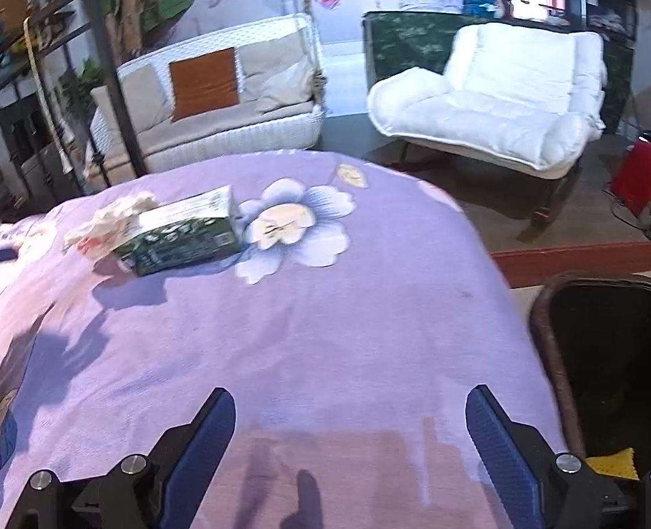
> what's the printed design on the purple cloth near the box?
A large flower
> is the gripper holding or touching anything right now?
No, there is nothing between its fingers.
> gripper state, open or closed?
Wide open
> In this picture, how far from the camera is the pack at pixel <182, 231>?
11.3 inches.
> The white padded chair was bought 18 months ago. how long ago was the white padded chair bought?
18 months ago
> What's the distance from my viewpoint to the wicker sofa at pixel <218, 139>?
49.7 inches.
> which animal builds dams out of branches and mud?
Beavers build dams out of branches and mud.
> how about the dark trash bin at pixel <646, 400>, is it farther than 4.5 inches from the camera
Yep.
